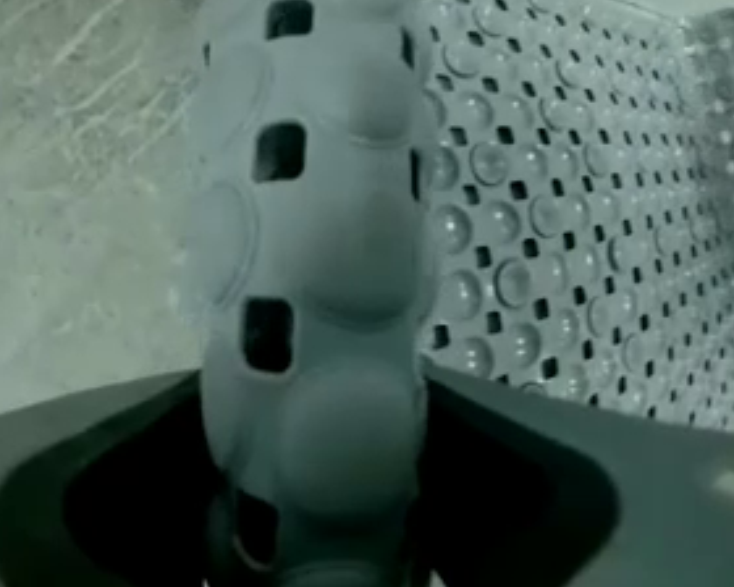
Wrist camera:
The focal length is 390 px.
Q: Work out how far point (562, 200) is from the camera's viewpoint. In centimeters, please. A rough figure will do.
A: 18 cm
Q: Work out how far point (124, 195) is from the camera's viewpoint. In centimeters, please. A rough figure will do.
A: 11 cm
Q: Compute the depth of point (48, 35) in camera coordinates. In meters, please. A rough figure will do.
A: 0.10 m
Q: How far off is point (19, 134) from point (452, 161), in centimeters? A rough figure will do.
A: 17 cm
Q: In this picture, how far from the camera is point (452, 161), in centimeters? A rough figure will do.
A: 16 cm
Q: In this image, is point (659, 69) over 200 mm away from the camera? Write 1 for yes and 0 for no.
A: 1
